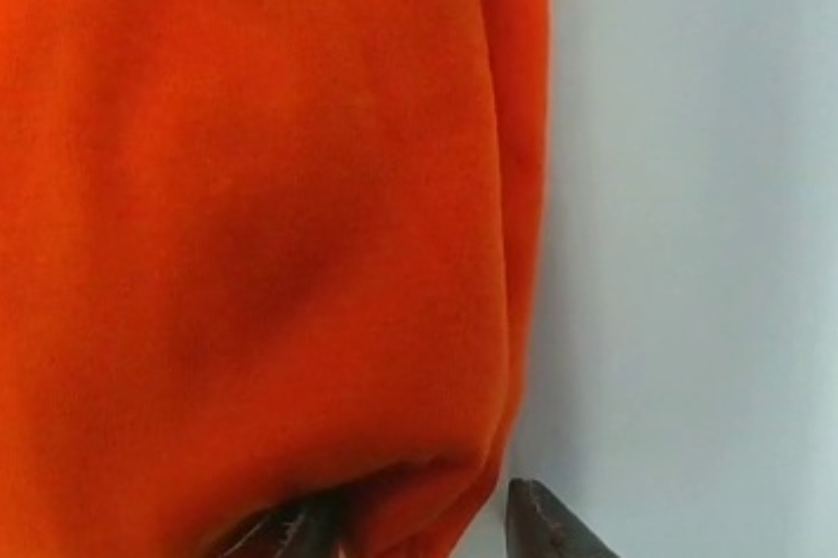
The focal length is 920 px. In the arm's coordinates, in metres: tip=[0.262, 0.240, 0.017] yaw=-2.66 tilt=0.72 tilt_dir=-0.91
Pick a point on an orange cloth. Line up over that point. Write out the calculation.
Orange cloth: at (107, 154)
Spot straight below the gripper: (422, 501)
Gap right in the picture ≈ -0.042 m
Gap up in the picture ≈ 0.054 m
Picture right, in the arm's axes = (cos(yaw), sin(yaw)) = (cos(-2.66), sin(-2.66)) = (-0.886, -0.463)
Picture up, in the arm's axes = (-sin(yaw), cos(yaw)) = (0.463, -0.886)
Move = gap right * picture right + gap up * picture up = -0.042 * (-0.886, -0.463) + 0.054 * (0.463, -0.886) = (0.062, -0.028) m
New position = tip + move = (0.262, 0.240) + (0.062, -0.028) = (0.324, 0.212) m
Length of the move = sqrt(0.062^2 + (-0.028)^2) = 0.068 m
Lined up before moving (within 0.02 m)? 0.068 >= 0.02, so no
